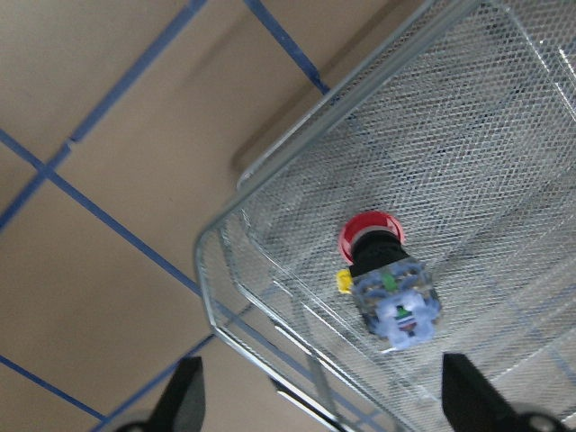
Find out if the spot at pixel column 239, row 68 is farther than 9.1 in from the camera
Yes

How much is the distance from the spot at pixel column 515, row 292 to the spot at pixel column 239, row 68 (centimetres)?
32.7 cm

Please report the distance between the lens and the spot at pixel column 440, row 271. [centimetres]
38.3 cm

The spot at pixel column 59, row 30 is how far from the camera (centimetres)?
33.3 cm

